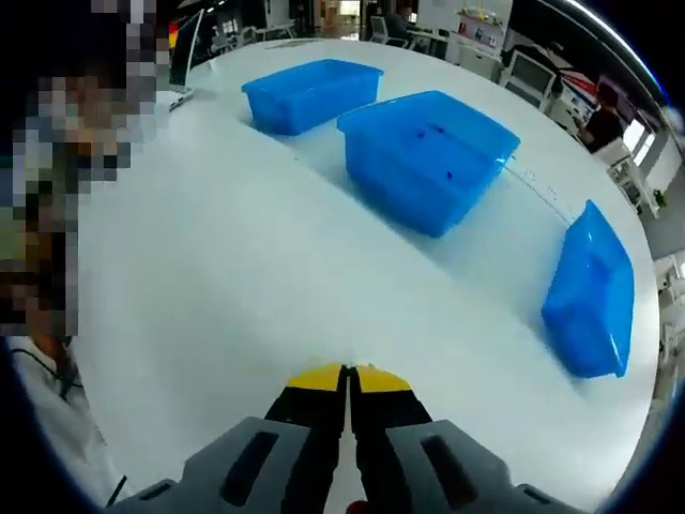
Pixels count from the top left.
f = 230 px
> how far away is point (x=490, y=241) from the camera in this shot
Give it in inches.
6.9 in.
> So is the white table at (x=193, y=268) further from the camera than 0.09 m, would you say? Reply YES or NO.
YES.
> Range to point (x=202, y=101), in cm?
34.9 cm.
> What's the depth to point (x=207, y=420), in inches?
4.2 in.
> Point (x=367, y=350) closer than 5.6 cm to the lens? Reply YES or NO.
NO.
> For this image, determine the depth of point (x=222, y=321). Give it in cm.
14.2 cm.
